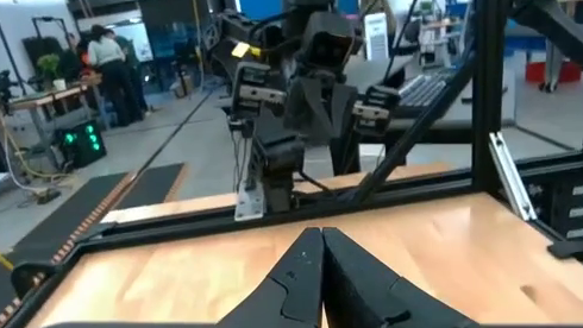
the spot at pixel (23, 213) distance from lens:
129.1 inches
the spot at pixel (495, 207) distance from lens:
24.9 inches
the spot at pixel (506, 275) distance from lens:
18.6 inches
the spot at pixel (213, 228) distance from lens:
26.7 inches
the spot at pixel (474, 203) distance from lens:
25.6 inches
the spot at pixel (283, 35) distance from lens:
18.4 inches
